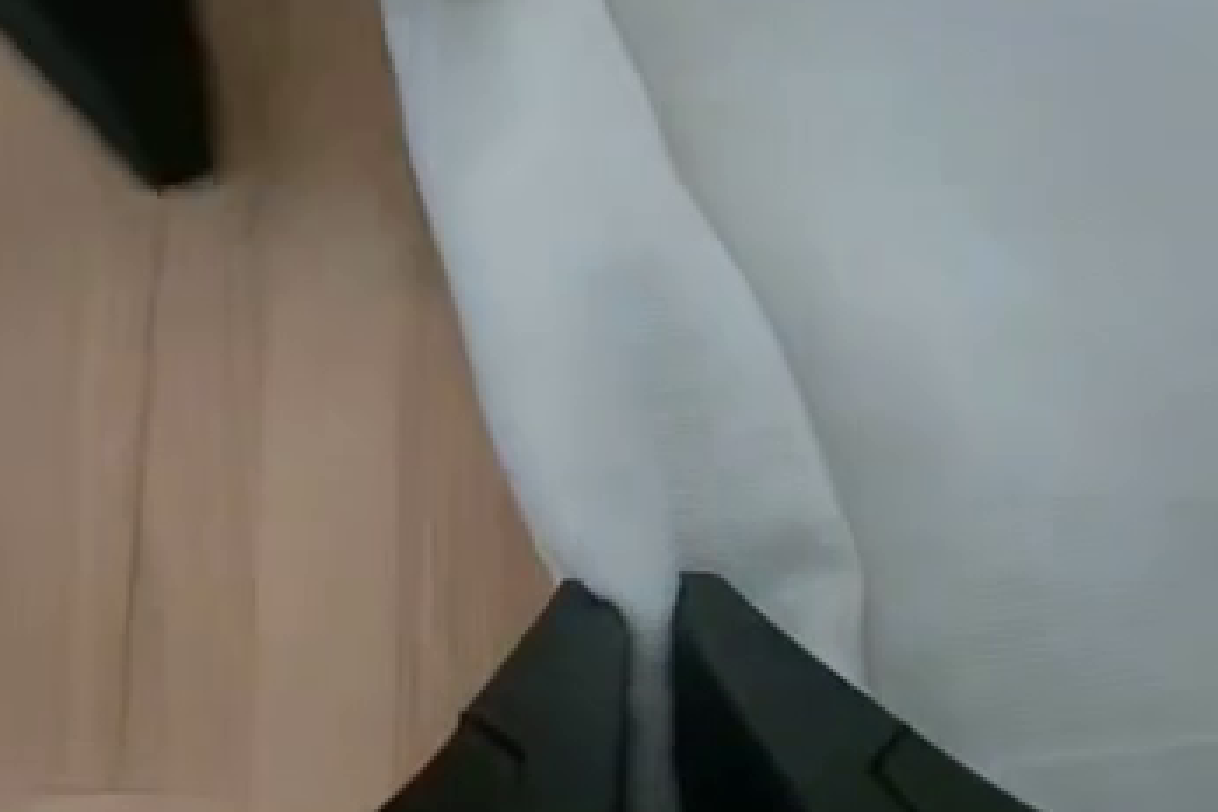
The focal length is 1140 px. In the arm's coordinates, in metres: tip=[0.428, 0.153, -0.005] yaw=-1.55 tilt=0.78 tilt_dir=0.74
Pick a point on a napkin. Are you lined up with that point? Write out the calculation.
Napkin: pixel (733, 551)
Where the gripper would land if lowered vertically: (677, 621)
Offset right in the picture ~ 0.006 m
Offset up in the picture ~ 0.007 m
Picture right, in the arm's axes = (cos(yaw), sin(yaw)) = (cos(-1.55), sin(-1.55)) = (0.021, -1.000)
Picture up, in the arm's axes = (-sin(yaw), cos(yaw)) = (1.000, 0.021)
Move = offset right * picture right + offset up * picture up = 0.006 * (0.021, -1.000) + 0.007 * (1.000, 0.021) = (0.007, -0.006) m
Goal = tip + move = (0.428, 0.153) + (0.007, -0.006) = (0.435, 0.147) m
Length of the move = sqrt(0.007**2 + (-0.006)**2) = 0.009 m
Lined up (within 0.02 m)? 0.009 < 0.02, so yes
